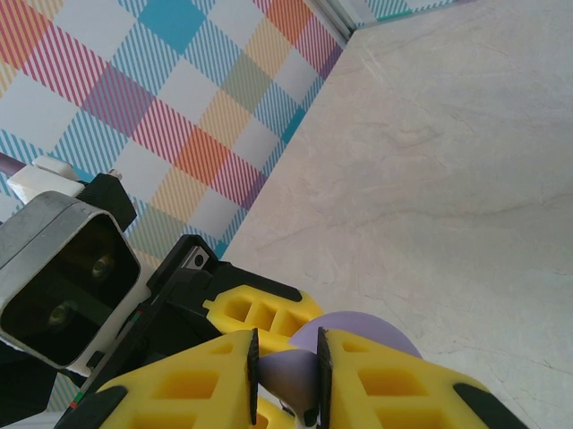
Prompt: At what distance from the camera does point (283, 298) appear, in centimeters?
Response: 14.1 cm.

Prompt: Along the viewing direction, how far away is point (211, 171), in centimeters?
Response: 71.2 cm.

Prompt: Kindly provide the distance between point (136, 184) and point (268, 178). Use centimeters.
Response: 25.0 cm.

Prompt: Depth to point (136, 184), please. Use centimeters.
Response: 63.7 cm.

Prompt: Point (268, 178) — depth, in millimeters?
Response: 718 mm.

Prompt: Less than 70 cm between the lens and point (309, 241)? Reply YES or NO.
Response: YES.

